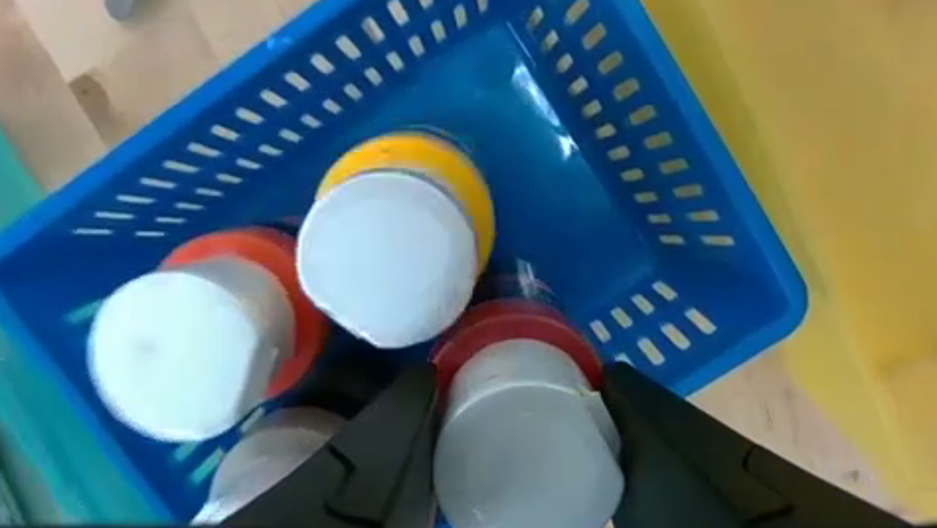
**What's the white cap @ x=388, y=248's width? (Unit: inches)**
1.0 inches

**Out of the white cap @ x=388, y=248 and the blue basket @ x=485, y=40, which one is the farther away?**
the blue basket

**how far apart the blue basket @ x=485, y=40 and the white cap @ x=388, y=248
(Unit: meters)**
0.111 meters

